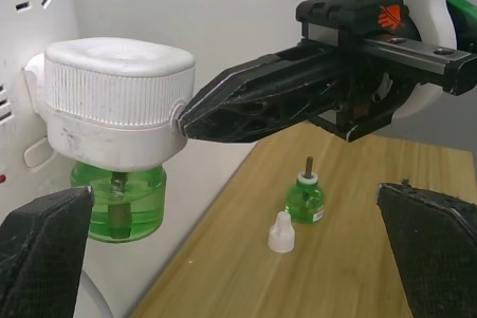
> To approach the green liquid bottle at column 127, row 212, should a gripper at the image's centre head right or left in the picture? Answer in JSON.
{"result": "left"}
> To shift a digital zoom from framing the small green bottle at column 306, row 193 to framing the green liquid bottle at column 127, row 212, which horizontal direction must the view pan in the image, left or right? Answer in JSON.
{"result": "left"}
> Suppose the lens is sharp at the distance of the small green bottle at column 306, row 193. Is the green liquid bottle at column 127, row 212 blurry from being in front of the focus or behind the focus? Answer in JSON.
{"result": "in front of the focus"}
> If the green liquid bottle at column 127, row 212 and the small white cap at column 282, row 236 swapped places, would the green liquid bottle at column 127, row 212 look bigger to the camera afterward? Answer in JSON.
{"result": "no"}
